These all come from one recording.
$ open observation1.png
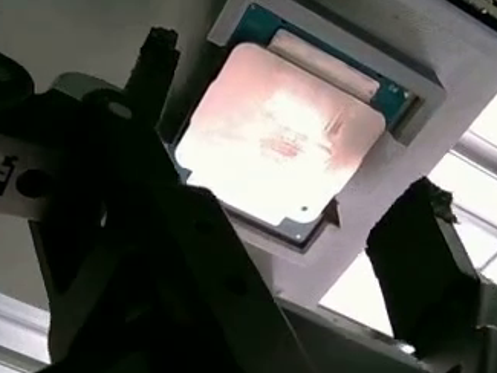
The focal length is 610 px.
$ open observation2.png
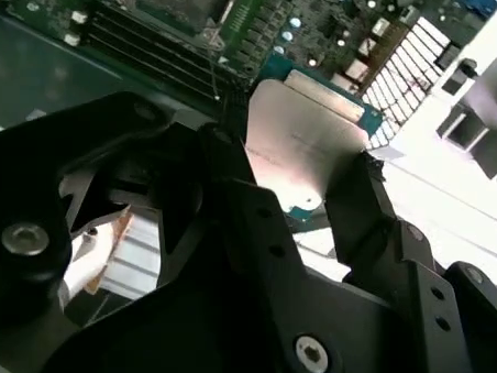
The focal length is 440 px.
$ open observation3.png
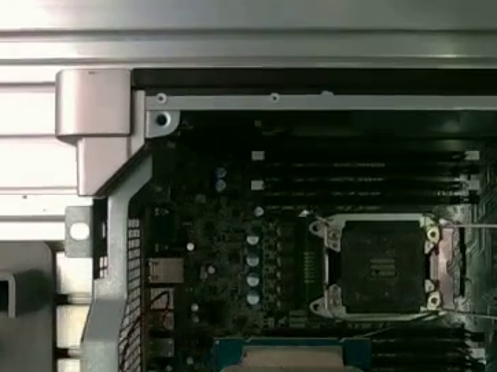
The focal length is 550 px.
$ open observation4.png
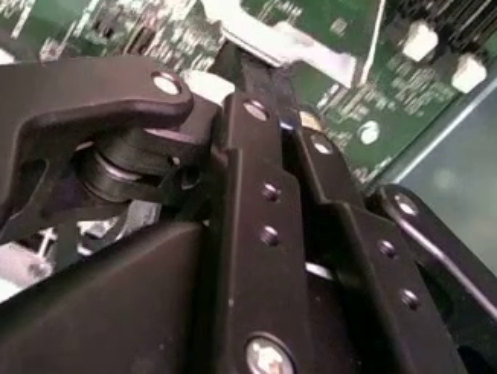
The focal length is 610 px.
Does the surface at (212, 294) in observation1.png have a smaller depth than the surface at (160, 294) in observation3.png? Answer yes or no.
yes
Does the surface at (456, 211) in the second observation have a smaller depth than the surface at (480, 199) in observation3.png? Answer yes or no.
no
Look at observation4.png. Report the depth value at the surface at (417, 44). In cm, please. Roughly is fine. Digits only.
18
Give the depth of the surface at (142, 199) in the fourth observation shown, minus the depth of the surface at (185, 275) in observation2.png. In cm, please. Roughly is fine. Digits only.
4
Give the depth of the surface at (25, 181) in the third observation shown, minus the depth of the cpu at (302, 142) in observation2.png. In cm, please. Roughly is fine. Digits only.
27
